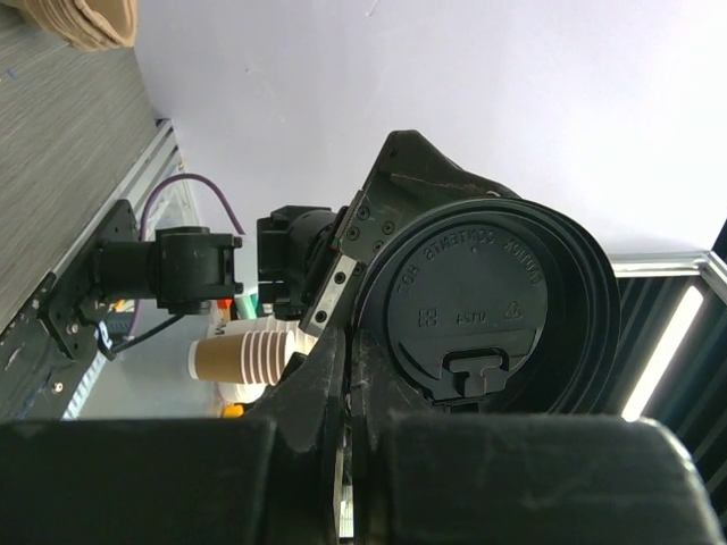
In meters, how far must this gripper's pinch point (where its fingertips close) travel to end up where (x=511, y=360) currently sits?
0.06

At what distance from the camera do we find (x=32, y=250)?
16.46 inches

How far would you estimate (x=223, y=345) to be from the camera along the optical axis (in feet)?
2.56

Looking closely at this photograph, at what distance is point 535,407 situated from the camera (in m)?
0.17

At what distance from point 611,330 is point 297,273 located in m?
0.21

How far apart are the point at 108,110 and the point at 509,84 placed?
538 mm

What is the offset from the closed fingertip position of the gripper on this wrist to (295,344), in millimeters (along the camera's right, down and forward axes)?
(-108, 103, 675)

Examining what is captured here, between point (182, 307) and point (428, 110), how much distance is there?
46.4cm

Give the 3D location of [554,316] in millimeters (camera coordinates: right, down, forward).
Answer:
(65, 15, 167)

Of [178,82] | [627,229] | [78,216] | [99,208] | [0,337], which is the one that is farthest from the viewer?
[627,229]

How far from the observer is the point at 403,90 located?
2.350 ft

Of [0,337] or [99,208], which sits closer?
[0,337]

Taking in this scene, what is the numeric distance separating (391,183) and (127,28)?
1.187 feet

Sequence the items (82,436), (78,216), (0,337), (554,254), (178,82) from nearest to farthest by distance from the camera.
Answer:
(82,436), (554,254), (0,337), (78,216), (178,82)

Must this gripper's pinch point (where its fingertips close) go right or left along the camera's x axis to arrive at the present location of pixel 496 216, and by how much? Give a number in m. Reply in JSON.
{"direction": "right", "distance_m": 0.046}

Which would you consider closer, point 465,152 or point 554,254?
point 554,254

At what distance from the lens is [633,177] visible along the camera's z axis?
82.0 centimetres

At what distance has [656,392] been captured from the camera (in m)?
2.98

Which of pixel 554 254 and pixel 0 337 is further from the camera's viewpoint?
pixel 0 337

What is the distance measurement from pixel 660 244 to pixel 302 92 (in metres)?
0.70

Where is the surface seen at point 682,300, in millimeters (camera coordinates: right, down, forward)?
(1774, 155, 2747)

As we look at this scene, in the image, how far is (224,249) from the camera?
0.49 metres

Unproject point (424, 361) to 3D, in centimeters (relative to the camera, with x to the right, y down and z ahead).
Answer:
(1.9, 2.8, 15.4)

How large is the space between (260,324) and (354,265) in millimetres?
639

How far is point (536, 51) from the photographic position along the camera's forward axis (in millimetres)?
688

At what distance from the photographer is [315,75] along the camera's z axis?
69.7cm

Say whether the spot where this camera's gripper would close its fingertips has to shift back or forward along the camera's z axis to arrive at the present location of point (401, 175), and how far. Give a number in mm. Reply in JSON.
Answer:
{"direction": "forward", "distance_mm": 53}
